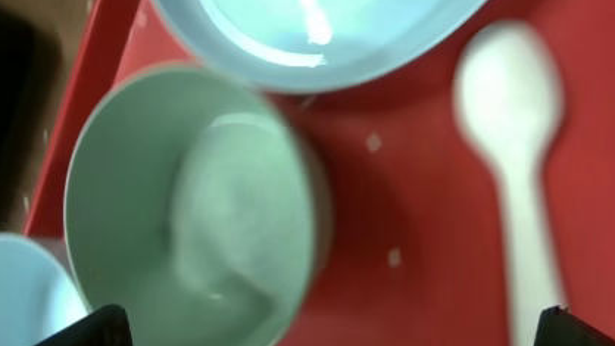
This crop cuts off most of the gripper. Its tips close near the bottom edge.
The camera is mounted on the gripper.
1. Is the light teal bowl near (x=197, y=200) found on the right side of the jaws from the camera's view? Return a boolean.
false
2. what's the forward distance to the white spoon near (x=508, y=94) from the fingertips along the gripper's axis
Use cm.
approximately 9 centimeters
3. Is moving up or moving down in the wrist cam view what aims the gripper at the white spoon near (x=508, y=94)?
up
4. left or right to line up w/ the white spoon near (x=508, y=94)?
right
